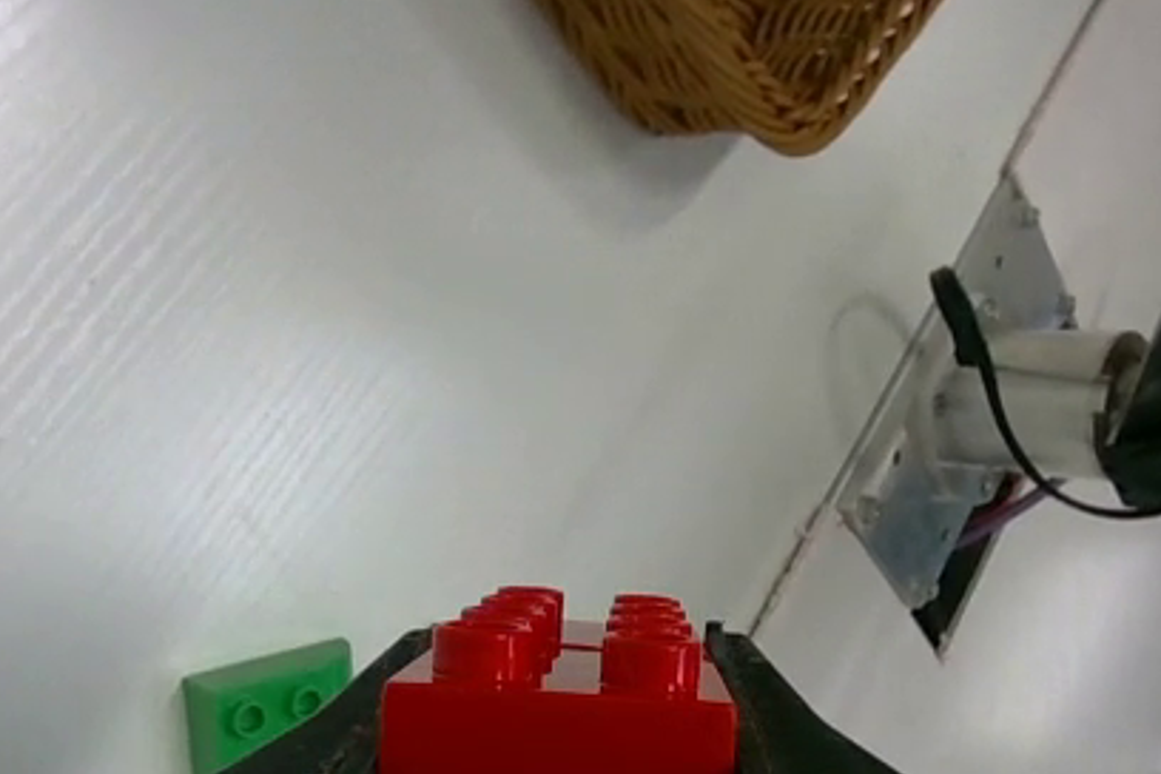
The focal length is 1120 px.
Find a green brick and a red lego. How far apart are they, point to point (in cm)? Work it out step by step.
Green brick: at (246, 704), depth ≈ 28.3 cm
Red lego: at (553, 752), depth ≈ 10.1 cm
Gap in the image plane ≈ 9.4 cm
Depth gap = 28.3 - 10.1 = 18.2 cm
Total distance = √(gap in the image plane² + depth gap²) = √(9.4² + 18.2²) = 20.5 cm
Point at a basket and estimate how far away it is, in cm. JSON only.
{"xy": [724, 15], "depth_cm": 31.3}
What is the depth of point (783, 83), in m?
0.37
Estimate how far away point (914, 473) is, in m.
0.50
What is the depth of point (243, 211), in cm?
28.7
